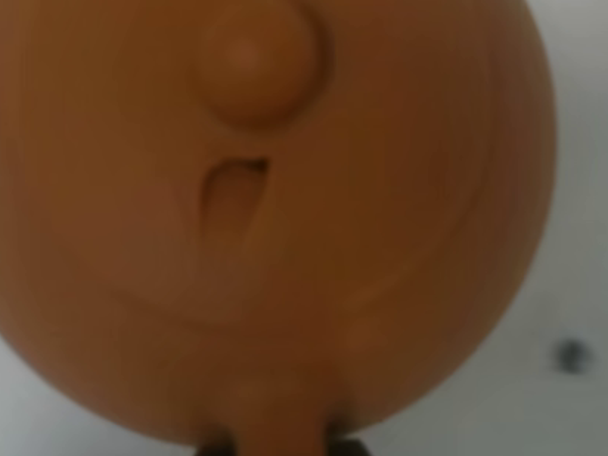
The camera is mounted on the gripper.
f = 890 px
Operator: Find the depth of pixel 326,453. [cm] Just the number.
Robot: 10.9
Operator: Find the depth of pixel 592,270. [cm] Just the number.
Robot: 19.0
Operator: Find the depth of pixel 492,397. [cm] Just the number.
Robot: 18.4
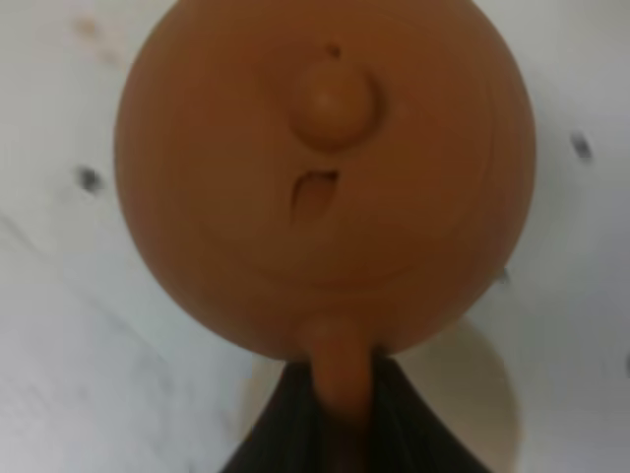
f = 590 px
Operator: Find the depth of pixel 535,283. [cm] Just the number.
Robot: 26.1
Operator: Find the depth of pixel 553,44. [cm] Just the number.
Robot: 28.4
Operator: Find the depth of pixel 601,88. [cm] Just the number.
Robot: 28.2
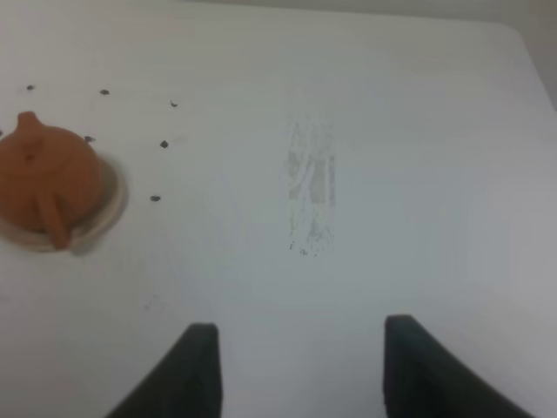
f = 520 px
Operator: Find the depth of pixel 224,148. [cm] Just the number.
Robot: 50.2
Operator: Find the depth of pixel 412,78. [cm] Just the number.
Robot: 59.1
Operator: Find the depth of pixel 26,344. [cm] Just the number.
Robot: 36.9
